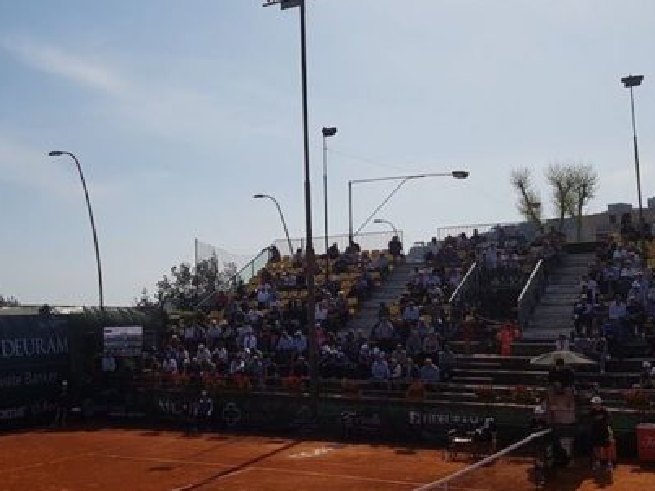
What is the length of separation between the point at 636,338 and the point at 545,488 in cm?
1075

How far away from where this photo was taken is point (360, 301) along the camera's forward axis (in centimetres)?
3746

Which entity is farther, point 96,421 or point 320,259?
point 320,259

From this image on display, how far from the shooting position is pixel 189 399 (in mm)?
30089

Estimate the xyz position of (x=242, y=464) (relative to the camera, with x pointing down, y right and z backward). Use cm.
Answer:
(516, -201, -2227)

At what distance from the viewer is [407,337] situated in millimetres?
30942

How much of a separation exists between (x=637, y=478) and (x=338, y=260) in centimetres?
2426

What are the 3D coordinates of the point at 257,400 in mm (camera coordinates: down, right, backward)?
(4756, -2155, -28845)

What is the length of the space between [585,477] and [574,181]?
2100 inches

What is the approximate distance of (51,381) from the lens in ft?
106

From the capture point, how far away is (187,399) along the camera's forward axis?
3013 cm

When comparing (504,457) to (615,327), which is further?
(615,327)

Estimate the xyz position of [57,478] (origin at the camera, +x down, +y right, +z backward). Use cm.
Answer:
(515, -595, -2048)

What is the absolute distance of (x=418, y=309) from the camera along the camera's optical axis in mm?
32426

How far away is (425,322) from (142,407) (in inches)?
390

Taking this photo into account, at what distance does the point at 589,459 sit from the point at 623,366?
5.53 meters

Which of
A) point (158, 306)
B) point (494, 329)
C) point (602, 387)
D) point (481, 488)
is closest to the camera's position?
point (481, 488)

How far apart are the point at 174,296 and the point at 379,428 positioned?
115 ft

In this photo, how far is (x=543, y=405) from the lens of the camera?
2284cm

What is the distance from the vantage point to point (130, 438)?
90.0 ft

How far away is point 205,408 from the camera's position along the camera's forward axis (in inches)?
1144

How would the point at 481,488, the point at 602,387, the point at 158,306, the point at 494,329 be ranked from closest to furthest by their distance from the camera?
the point at 481,488
the point at 602,387
the point at 494,329
the point at 158,306

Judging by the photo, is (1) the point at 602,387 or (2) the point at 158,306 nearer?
(1) the point at 602,387
